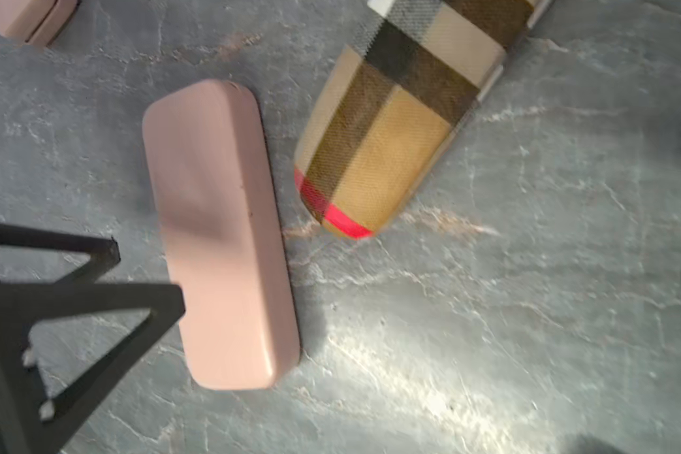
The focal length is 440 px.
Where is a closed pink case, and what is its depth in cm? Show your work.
Pixel: (221, 235)
Endpoints: (164, 247), (280, 226)
Span in pixels = √((280 − 164)² + (247 − 226)²) = 118 px
True span ≈ 7.1 cm
Distance = focal length × true span / span in pixels = 440 × 7.1 / 118 = 26.5 cm
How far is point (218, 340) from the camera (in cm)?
25.0
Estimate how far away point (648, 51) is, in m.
0.174
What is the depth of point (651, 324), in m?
0.183
